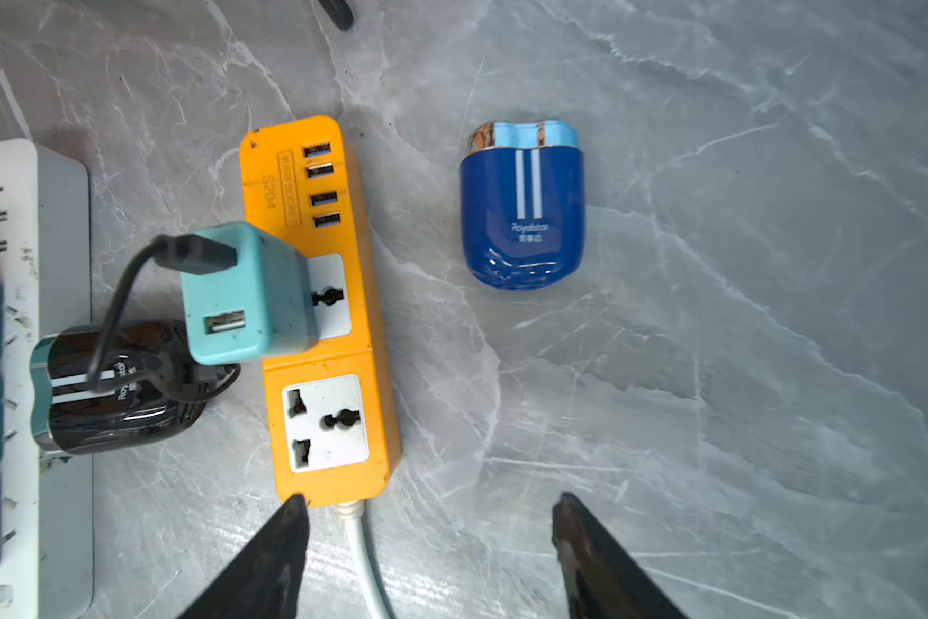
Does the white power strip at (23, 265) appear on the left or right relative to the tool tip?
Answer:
Left.
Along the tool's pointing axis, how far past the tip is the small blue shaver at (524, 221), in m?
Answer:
0.090 meters.
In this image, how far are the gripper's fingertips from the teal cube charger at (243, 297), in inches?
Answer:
3.2 inches.
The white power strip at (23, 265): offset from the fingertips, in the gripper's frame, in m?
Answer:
Left by 0.198 meters / up by 0.030 meters / forward by 0.098 meters.
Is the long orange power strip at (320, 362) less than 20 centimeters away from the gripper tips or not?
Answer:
Yep.
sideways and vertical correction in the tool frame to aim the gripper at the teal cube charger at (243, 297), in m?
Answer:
Left by 0.059 meters / up by 0.042 meters.
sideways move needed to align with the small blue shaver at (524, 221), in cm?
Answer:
Right by 3.8 centimeters.
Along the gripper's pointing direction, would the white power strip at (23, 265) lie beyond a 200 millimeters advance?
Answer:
Nope.
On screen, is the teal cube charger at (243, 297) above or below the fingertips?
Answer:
Above.
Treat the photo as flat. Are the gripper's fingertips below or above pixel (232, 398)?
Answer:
Below.
